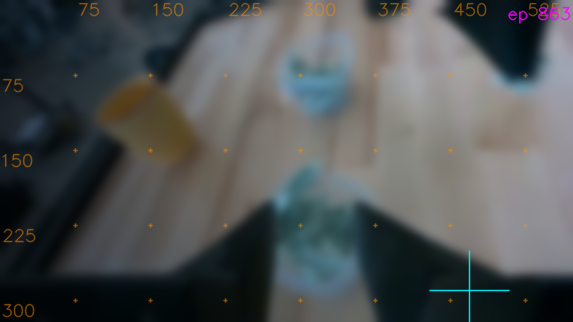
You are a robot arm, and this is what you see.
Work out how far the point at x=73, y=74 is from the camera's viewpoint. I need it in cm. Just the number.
360.1
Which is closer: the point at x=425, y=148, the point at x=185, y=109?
point at x=425, y=148
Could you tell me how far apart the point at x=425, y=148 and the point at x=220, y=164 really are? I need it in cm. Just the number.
23.6
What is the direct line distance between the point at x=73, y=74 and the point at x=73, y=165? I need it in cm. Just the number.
195.8
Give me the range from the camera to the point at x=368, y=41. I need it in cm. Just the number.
40.0
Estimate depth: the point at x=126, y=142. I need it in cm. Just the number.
34.3
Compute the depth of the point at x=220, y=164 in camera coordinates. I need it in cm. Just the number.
36.7
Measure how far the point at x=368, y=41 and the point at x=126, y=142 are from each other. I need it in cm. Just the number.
34.1
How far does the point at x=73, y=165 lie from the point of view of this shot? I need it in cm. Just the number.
232.3
